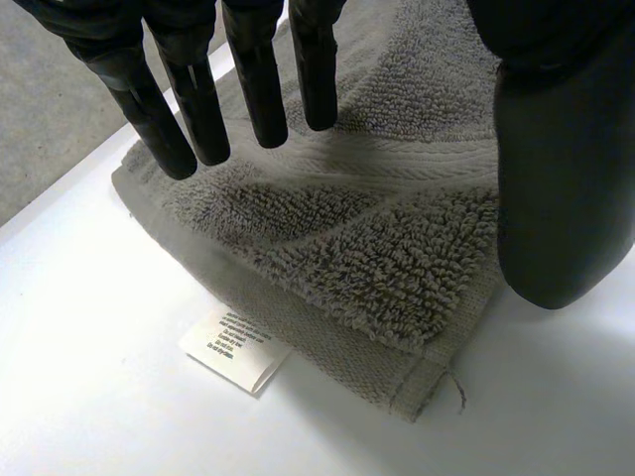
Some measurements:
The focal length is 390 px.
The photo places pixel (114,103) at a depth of 0.64 metres.
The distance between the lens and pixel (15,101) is 0.56 metres.
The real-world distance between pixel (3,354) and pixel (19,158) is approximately 0.44 metres.
